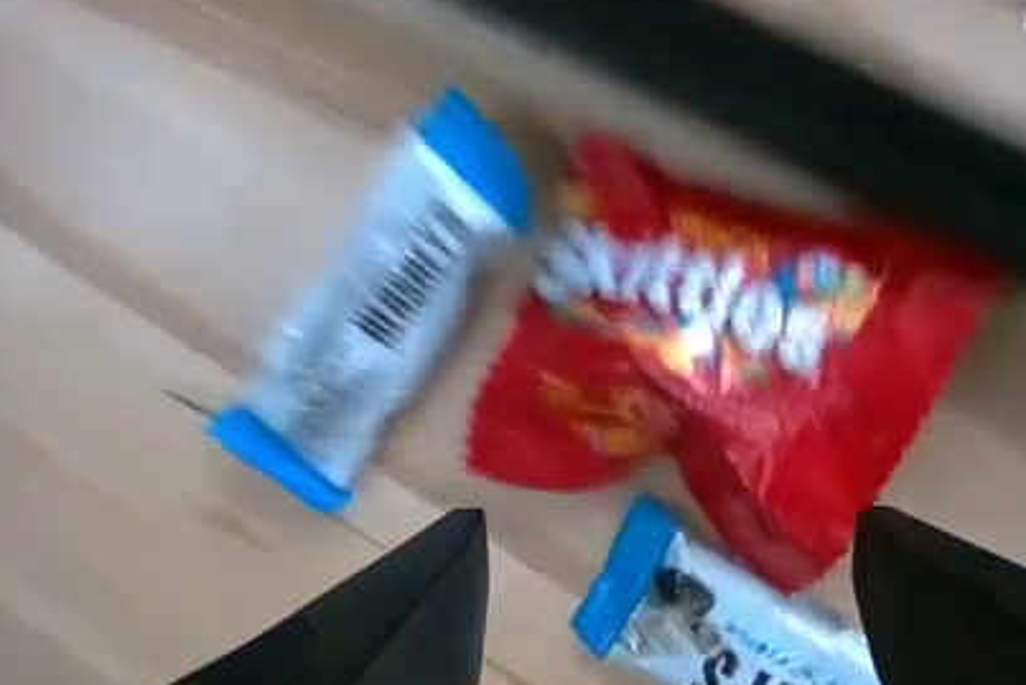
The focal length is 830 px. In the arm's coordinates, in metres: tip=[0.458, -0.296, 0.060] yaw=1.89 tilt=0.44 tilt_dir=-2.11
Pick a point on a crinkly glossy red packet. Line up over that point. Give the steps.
Crinkly glossy red packet: at (737, 337)
Where the gripper would land: (731, 495)
Offset right in the picture ≈ 0.001 m
Offset up in the picture ≈ 0.028 m
Picture right, in the arm's axes = (cos(yaw), sin(yaw)) = (cos(1.89), sin(1.89)) = (-0.314, 0.949)
Picture up, in the arm's axes = (-sin(yaw), cos(yaw)) = (-0.949, -0.314)
Move = offset right · picture right + offset up · picture up = 0.001 · (-0.314, 0.949) + 0.028 · (-0.949, -0.314) = (-0.027, -0.008) m
New position = tip + move = (0.458, -0.296) + (-0.027, -0.008) = (0.431, -0.304) m
Length of the move = √((-0.027)² + (-0.008)²) = 0.028 m
Lined up before moving (within 0.02 m)? 0.028 ≥ 0.02, so no
